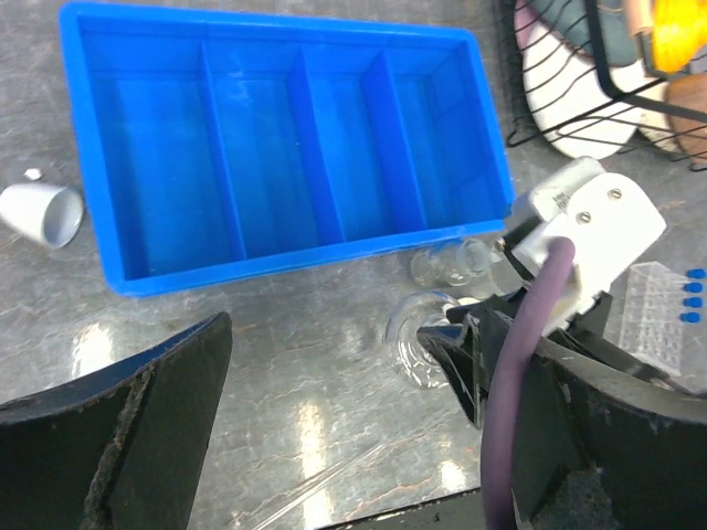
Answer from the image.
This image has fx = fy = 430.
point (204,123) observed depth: 0.385m.
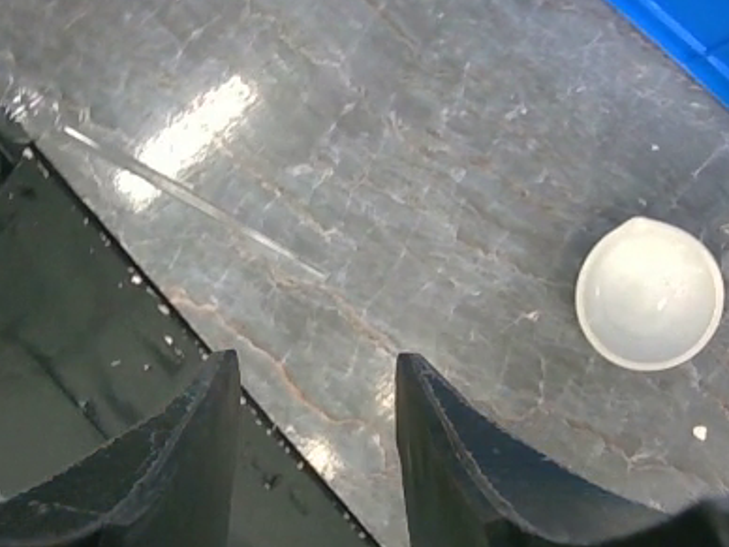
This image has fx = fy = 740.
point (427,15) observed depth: 0.337m.
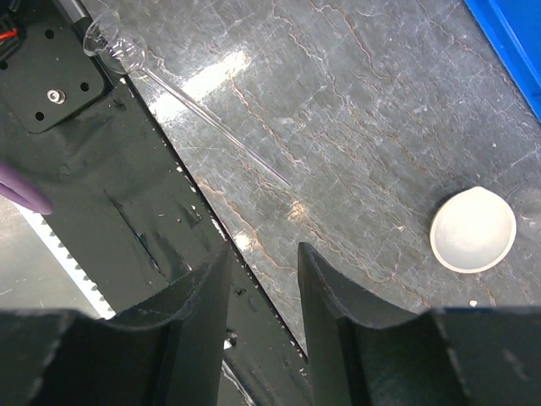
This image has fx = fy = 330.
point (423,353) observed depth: 0.037m.
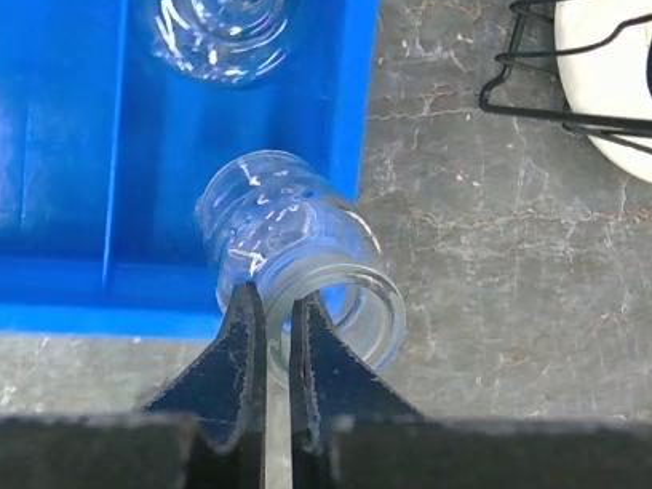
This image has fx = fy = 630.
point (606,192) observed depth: 0.372m.
